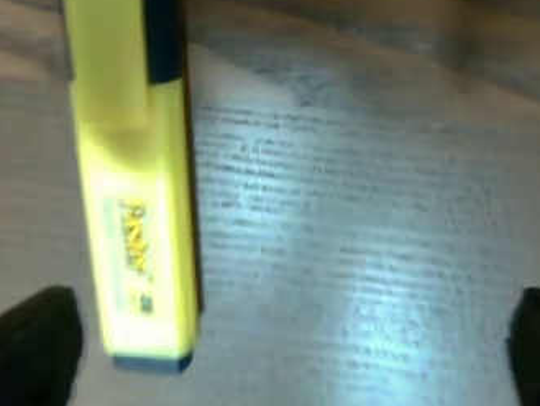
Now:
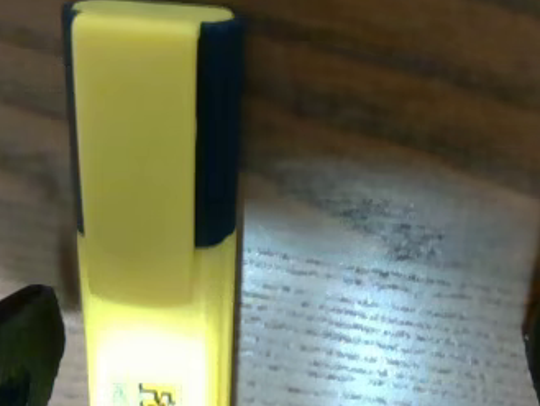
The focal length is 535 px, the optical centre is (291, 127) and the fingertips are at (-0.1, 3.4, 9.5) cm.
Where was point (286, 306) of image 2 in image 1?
[229, 150]
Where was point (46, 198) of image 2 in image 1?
[52, 74]
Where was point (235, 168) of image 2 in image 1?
[178, 36]
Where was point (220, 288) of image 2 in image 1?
[171, 118]
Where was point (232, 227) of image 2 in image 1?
[177, 76]
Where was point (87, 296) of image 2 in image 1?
[78, 126]
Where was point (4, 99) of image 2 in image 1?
[15, 0]
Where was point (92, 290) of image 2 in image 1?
[82, 122]
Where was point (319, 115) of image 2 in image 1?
out of view
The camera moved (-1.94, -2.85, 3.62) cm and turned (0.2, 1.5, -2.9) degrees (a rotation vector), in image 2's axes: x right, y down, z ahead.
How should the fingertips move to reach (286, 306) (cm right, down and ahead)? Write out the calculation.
In image 1: (229, 150)
Lens distortion: small
Without the rotation = (229, 150) rotated by (-0.2, -1.5, 2.9) degrees = (214, 148)
Parallax in y = 148 - 306 = -158 px
Pixels from centre = 148 - 127 = 21 px
Depth = (focal length * move down - pixels from centre * move ahead) / parallax = (535 * (-2.85) - 21 * 3.62) / (-158) = (-1524.75 - 76.02) / (-158) = -1600.77 / (-158) = 10.1 cm
Right of the camera = (x - centre x) * depth / focal length = (286 - 291) * 10.1 / 535 = -0.1 cm
Down from the camera = (y - centre y) * depth / focal length = (306 - 127) * 10.1 / 535 = 3.4 cm
From the fingertips = (right, down, depth) - fingertips = (-0.1, 3.4, 10.1) - (-0.1, 3.4, 9.5) = (0.0, 0.0, 0.6) cm
Would closing now pinch that exact spot? maybe
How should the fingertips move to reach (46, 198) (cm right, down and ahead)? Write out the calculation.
In image 1: (52, 74)
Lens distortion: small
Without the rotation = (52, 74) rotated by (-0.2, -1.5, 2.9) degrees = (38, 63)
Parallax in y = 63 - 198 = -135 px
Pixels from centre = 63 - 127 = -64 px
Depth = (focal length * move down - pixels from centre * move ahead) / parallax = (535 * (-2.85) - (-64) * 3.62) / (-135) = (-1524.75 - (-231.68)) / (-135) = -1293.07 / (-135) = 9.6 cm
Right of the camera = (x - centre x) * depth / focal length = (46 - 291) * 9.6 / 535 = -4.4 cm
Down from the camera = (y - centre y) * depth / focal length = (198 - 127) * 9.6 / 535 = 1.3 cm
From the fingertips = (right, down, depth) - fingertips = (-4.4, 1.3, 9.6) - (-0.1, 3.4, 9.5) = (-4.3, -2.1, 0.1) cm
Would closing now pinch that exact spot? no
